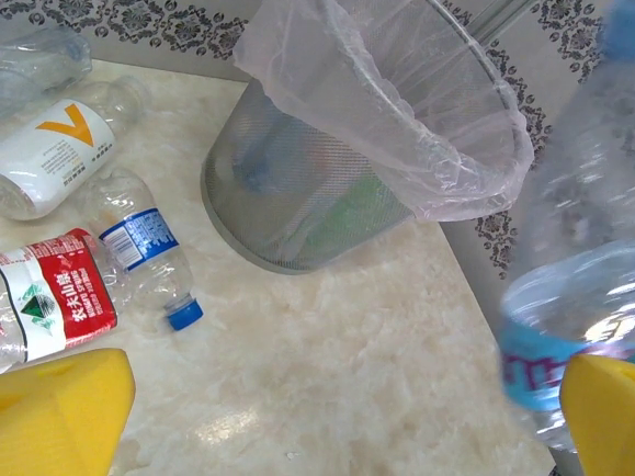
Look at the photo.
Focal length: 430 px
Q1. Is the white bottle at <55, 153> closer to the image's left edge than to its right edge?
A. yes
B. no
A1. A.

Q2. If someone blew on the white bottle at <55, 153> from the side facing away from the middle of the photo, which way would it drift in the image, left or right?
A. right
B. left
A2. A.

